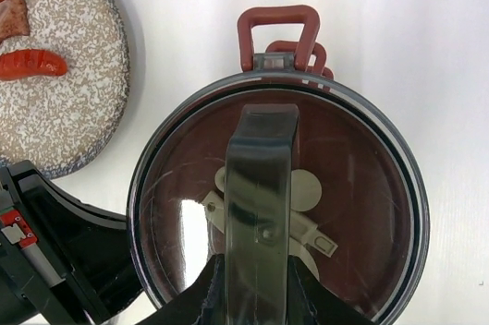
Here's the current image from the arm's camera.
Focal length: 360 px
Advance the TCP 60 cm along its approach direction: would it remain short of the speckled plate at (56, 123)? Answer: No.
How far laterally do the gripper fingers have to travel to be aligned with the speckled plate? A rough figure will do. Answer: 25 cm to the left.
